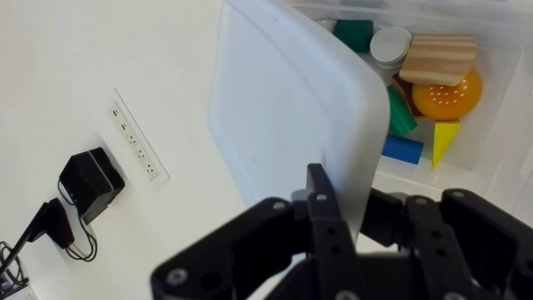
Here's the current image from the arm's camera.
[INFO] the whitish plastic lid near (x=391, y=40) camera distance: 35.6 centimeters.
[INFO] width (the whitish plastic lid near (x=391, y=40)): 4.3 centimeters.
